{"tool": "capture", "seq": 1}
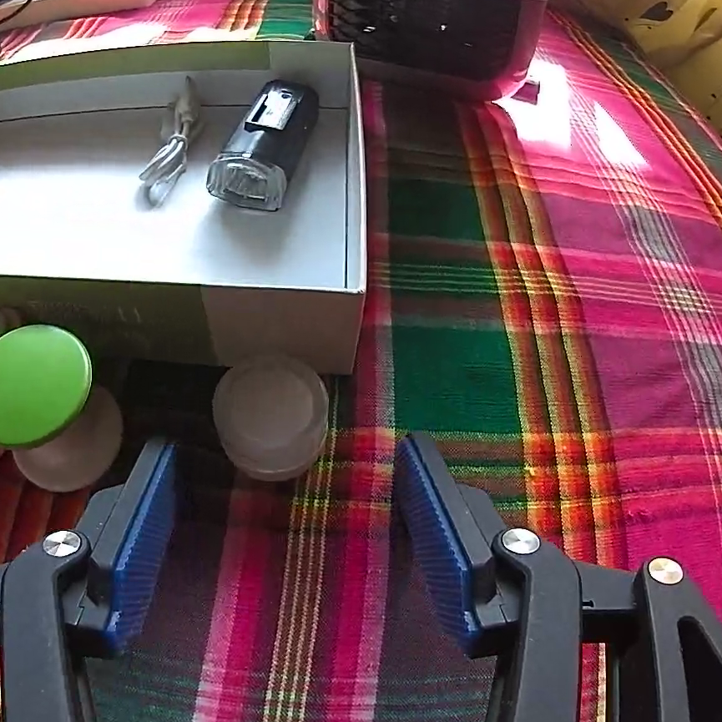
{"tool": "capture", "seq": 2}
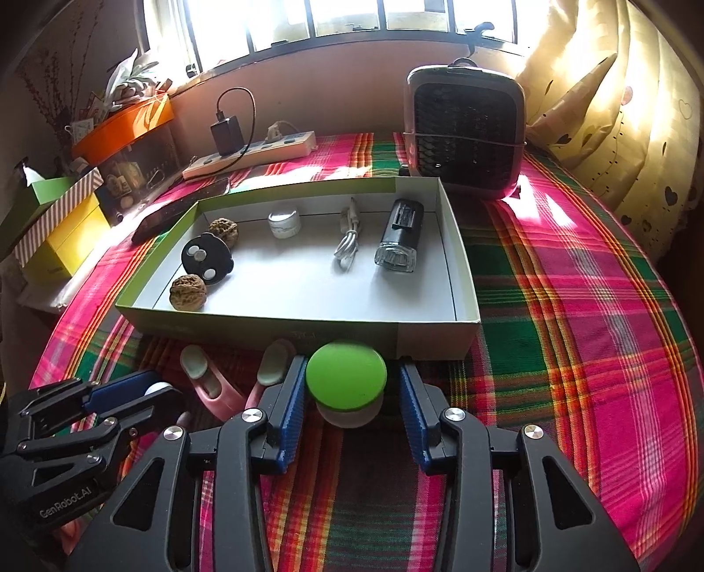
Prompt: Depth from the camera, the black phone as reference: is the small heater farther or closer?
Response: closer

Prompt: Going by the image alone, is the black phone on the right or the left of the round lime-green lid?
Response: left

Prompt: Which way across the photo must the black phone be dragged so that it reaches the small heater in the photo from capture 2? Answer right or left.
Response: right

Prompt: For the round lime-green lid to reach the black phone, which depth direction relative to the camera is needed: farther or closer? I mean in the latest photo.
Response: farther

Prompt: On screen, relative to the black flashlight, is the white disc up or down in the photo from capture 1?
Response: down

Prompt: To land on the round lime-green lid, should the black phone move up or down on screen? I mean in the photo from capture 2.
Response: down

